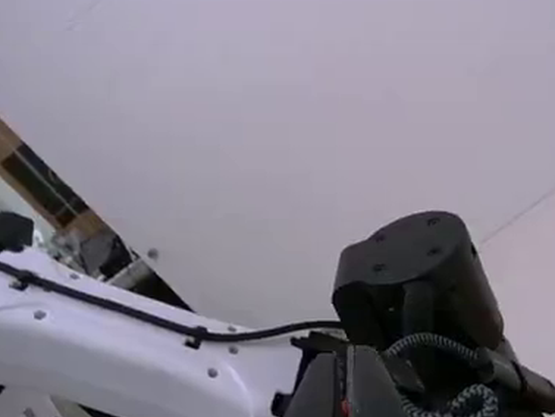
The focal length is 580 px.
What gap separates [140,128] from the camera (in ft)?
2.693

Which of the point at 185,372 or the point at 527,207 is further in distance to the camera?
the point at 527,207

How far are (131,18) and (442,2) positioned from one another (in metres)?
0.411

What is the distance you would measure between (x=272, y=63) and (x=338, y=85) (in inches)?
3.70

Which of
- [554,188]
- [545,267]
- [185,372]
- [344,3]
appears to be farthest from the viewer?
[554,188]

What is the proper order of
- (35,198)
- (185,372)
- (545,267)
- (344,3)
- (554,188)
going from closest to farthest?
(185,372) → (545,267) → (344,3) → (554,188) → (35,198)

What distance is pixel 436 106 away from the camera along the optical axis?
77.5cm

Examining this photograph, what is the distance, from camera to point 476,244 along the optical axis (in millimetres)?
841

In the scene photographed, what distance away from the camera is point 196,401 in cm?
30.7

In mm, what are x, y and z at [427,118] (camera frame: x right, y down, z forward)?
(210, -126, 782)

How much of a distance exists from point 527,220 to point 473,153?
0.125 metres

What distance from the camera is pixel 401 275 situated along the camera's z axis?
0.252m

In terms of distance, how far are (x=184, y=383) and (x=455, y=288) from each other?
0.483 ft

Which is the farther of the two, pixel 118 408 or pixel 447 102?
pixel 447 102

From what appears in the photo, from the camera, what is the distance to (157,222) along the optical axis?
2.859 ft

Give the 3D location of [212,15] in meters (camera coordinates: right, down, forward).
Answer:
(-0.085, -0.255, 0.757)

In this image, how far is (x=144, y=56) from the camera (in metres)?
0.784

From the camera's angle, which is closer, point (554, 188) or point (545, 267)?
point (545, 267)

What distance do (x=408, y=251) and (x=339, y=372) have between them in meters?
0.189

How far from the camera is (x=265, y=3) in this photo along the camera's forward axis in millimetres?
746

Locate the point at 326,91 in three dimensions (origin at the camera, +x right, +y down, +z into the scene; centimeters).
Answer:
(6.8, -16.0, 78.1)

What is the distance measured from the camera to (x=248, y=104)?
79.6cm

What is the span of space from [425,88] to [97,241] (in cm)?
239.9
